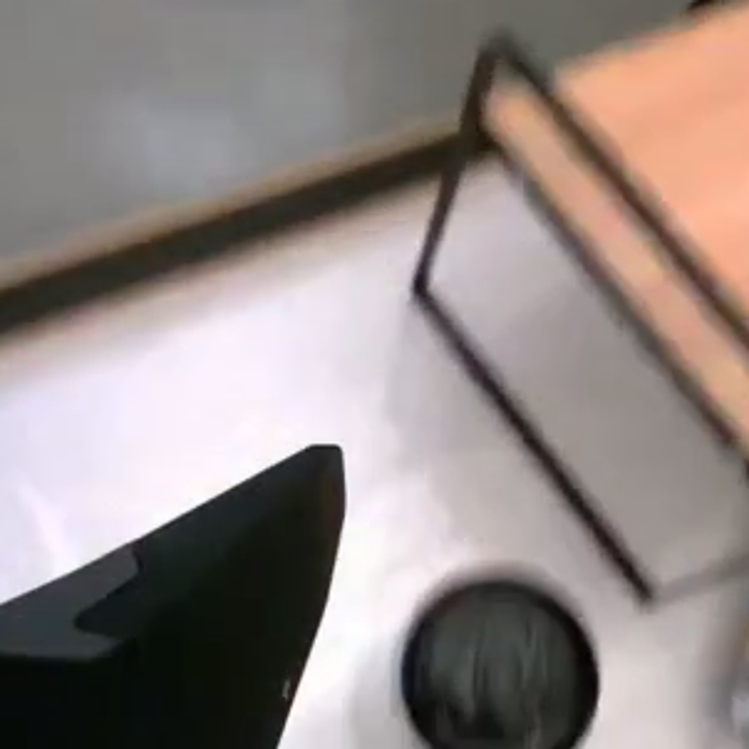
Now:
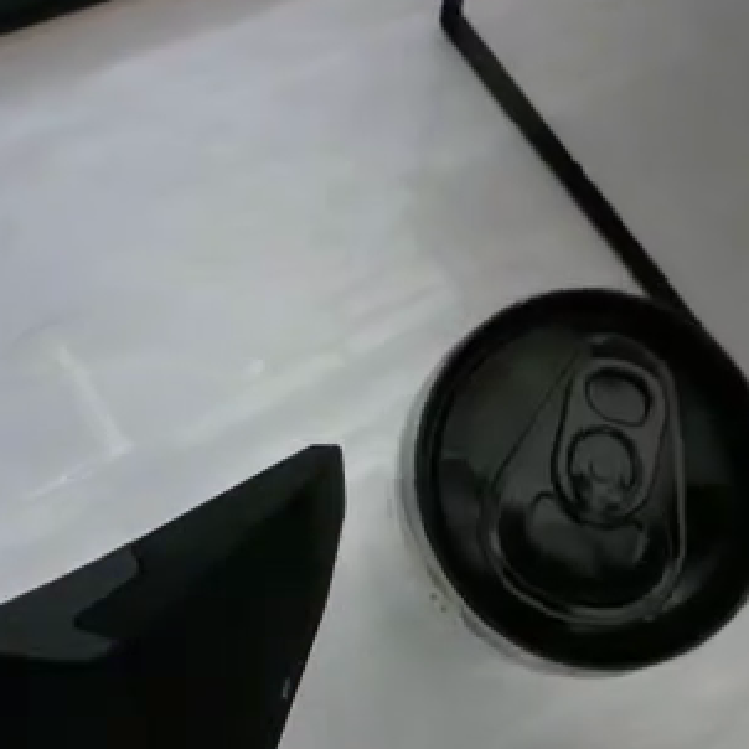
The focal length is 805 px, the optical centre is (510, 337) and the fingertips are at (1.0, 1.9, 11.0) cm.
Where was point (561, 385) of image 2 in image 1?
[481, 627]
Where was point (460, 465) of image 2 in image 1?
[426, 666]
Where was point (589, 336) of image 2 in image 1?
[498, 596]
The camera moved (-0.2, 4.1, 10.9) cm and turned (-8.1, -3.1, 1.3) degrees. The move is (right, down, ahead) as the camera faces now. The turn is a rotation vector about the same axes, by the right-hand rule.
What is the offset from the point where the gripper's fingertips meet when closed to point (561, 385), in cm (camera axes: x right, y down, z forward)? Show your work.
Match in image 1: (481, 627)
Lens distortion: small
With the camera's turn undone = (481, 627) rotated by (8.1, 3.1, -1.3) degrees = (530, 504)
Parallax in y = 504 - 385 = 119 px
Pixels from centre = 504 - 337 = 167 px
Depth = (focal length × move down - pixels from centre × move ahead) / parallax = (805 × 4.1 - 167 × 10.9) / 119 = (3300.5 - 1820.3) / 119 = 1480.2 / 119 = 12.4 cm
Right of the camera = (x - centre x) × depth / focal length = (561 - 510) × 12.4 / 805 = 0.8 cm
Down from the camera = (y - centre y) × depth / focal length = (385 - 337) × 12.4 / 805 = 0.7 cm
Offset = (right, down, depth) - fingertips = (0.8, 0.7, 12.4) - (1.0, 1.9, 11.0) = (-0.2, -1.2, 1.4) cm
Is that point where the fingertips would close? no
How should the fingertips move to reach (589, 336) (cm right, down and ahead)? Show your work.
Match in image 1: (498, 596)
Lens distortion: small
With the camera's turn undone = (498, 596) rotated by (8.1, 3.1, -1.3) degrees = (546, 475)
Parallax in y = 475 - 336 = 139 px
Pixels from centre = 475 - 337 = 138 px
Depth = (focal length × move down - pixels from centre × move ahead) / parallax = (805 × 4.1 - 138 × 10.9) / 139 = (3300.5 - 1504.2) / 139 = 1796.3 / 139 = 12.9 cm
Right of the camera = (x - centre x) × depth / focal length = (589 - 510) × 12.9 / 805 = 1.3 cm
Down from the camera = (y - centre y) × depth / focal length = (336 - 337) × 12.9 / 805 = 0.0 cm
Offset = (right, down, depth) - fingertips = (1.3, 0.0, 12.9) - (1.0, 1.9, 11.0) = (0.3, -1.9, 1.9) cm
Is that point where the fingertips would close? no
